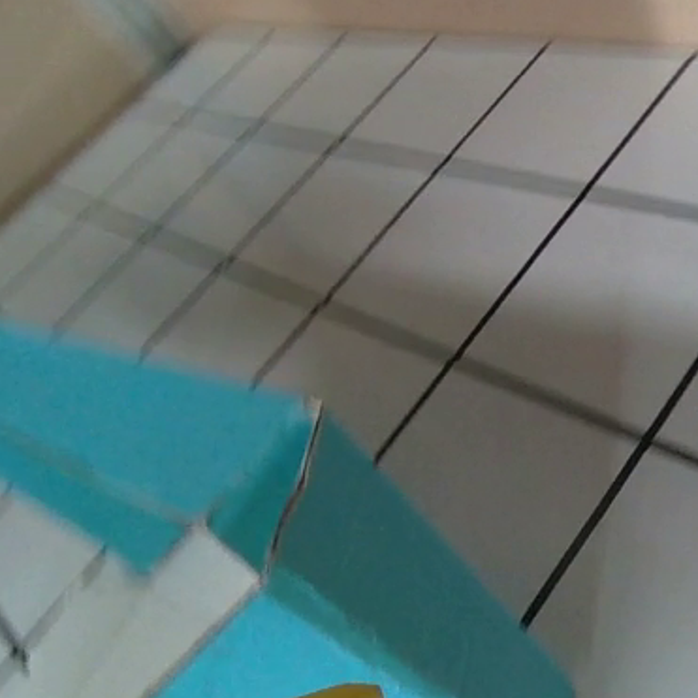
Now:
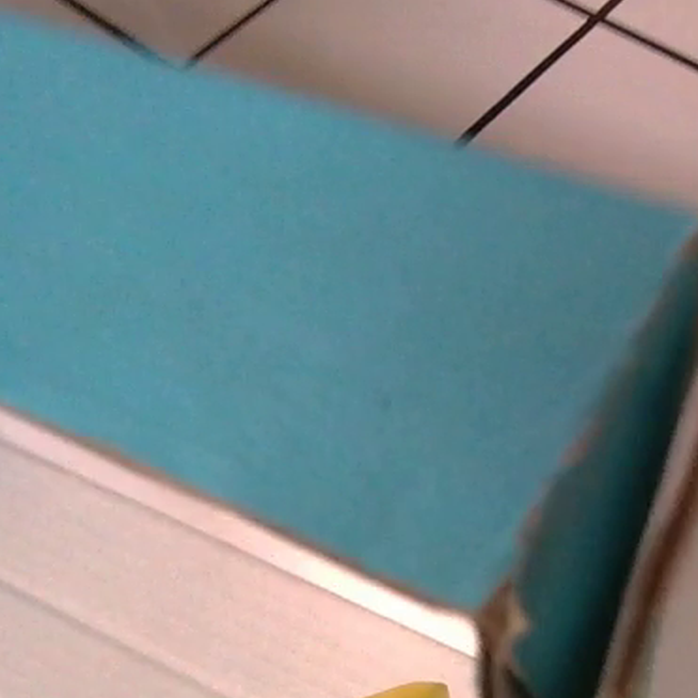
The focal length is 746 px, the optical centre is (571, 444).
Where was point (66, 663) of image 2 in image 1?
hidden
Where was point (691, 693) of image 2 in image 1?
[671, 660]
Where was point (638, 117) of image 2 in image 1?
[614, 257]
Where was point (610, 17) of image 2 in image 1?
[591, 194]
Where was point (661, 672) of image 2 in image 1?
[648, 648]
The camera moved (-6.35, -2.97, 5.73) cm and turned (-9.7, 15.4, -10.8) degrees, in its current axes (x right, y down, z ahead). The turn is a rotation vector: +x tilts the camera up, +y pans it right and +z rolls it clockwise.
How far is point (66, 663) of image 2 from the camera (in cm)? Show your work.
Same point in image 1: hidden, so can't triangulate
Estimated depth ≈ 16.7 cm
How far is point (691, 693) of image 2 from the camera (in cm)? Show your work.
Same point in image 1: (671, 660)
Lens distortion: small
Corrected for the turn = (671, 660) rotated by (9.7, -15.4, 10.8) degrees = (440, 525)
Parallax in x = 440 - 691 = -251 px
Pixels from centre = 440 - 571 = -131 px
Depth = (focal length * move right - pixels from centre * move ahead) / parallax = (746 * (-6.35) - (-131) * 5.73) / (-251) = (-4737.1 - (-750.63)) / (-251) = -3986.47 / (-251) = 15.9 cm
